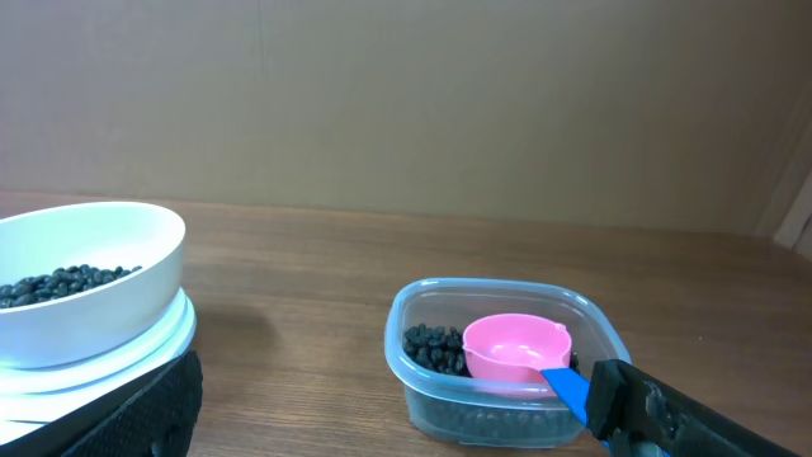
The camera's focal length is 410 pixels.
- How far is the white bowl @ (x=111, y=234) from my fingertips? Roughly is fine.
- The white bowl @ (x=111, y=234) is 39 centimetres away.
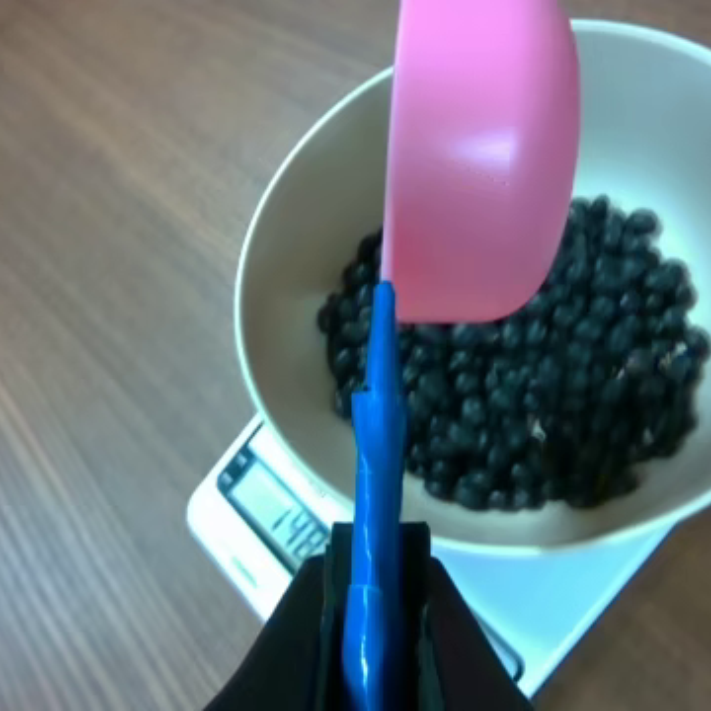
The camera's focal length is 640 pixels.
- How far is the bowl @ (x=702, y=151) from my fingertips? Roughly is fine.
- The bowl @ (x=702, y=151) is 17 centimetres away.
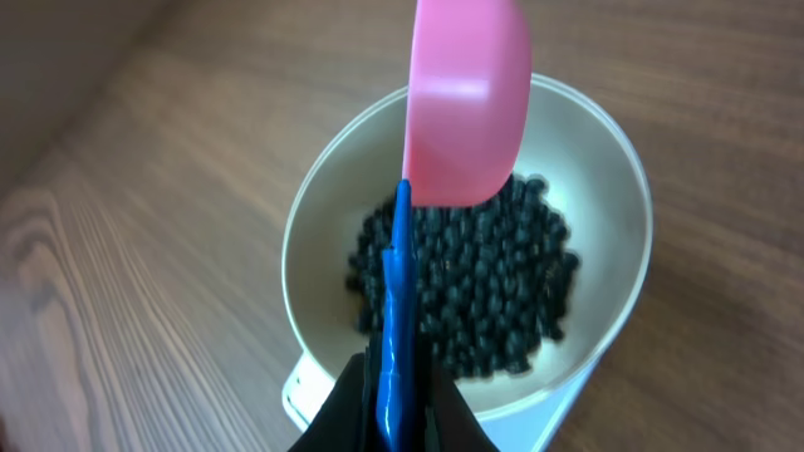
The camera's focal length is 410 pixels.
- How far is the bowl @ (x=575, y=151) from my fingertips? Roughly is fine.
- The bowl @ (x=575, y=151) is 15 centimetres away.
